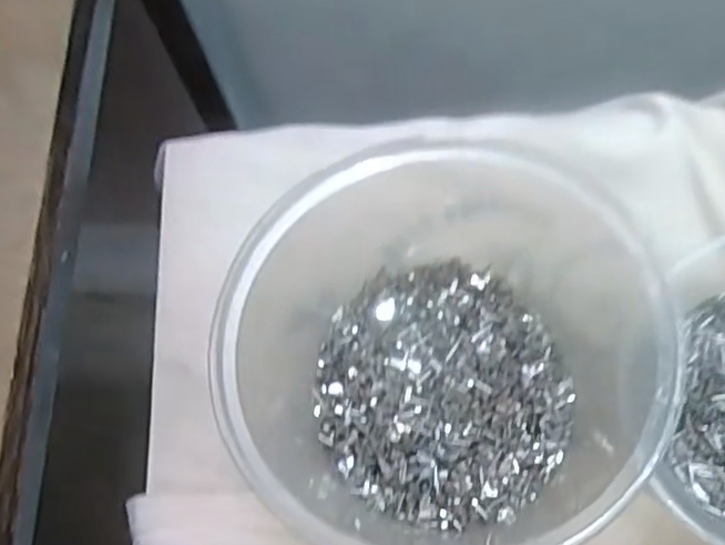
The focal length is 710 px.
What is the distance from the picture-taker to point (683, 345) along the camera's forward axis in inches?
10.14

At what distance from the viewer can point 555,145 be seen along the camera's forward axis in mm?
326

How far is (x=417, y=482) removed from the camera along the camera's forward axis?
26.2 cm

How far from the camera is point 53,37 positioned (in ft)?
1.086

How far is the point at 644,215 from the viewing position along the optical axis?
1.013ft

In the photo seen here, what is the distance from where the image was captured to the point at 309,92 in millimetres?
576

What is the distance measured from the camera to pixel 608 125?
328 mm

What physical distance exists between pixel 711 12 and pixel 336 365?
1.488 feet

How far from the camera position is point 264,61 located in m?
0.561

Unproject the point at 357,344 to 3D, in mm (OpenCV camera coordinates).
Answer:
(-1, 30, 279)

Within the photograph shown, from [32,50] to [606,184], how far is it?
0.807 ft

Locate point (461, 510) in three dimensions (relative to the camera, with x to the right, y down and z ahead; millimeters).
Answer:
(39, 92, 261)

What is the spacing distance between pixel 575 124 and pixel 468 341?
0.405 feet

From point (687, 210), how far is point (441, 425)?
0.144 meters

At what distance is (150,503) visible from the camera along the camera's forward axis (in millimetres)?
287

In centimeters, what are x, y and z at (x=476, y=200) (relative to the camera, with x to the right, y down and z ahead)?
(5.1, -2.9, 31.8)
